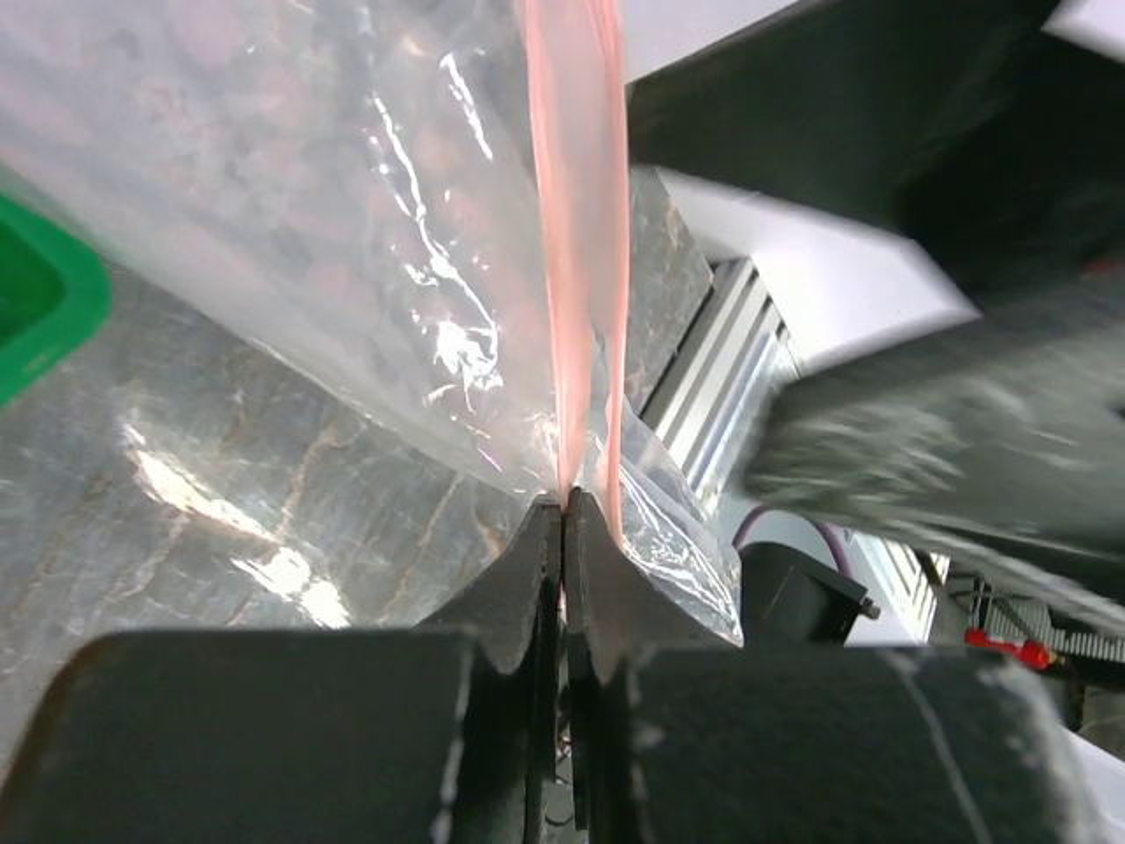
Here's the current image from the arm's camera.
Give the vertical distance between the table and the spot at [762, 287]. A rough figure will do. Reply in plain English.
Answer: Its height is 0 millimetres.
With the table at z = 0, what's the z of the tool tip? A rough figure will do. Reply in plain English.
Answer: I'd estimate 190 millimetres.
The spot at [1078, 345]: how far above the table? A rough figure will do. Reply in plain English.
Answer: Its height is 286 millimetres.
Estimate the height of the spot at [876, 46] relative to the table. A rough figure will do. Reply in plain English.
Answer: Its height is 248 millimetres.
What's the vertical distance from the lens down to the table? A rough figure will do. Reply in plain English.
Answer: The camera is at 296 millimetres.
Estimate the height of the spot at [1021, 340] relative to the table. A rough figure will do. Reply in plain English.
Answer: It's 282 millimetres up.
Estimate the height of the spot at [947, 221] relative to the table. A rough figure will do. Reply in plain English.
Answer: Its height is 249 millimetres.
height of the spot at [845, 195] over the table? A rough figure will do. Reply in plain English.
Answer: Its height is 235 millimetres.
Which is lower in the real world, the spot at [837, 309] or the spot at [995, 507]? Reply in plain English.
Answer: The spot at [837, 309] is lower.
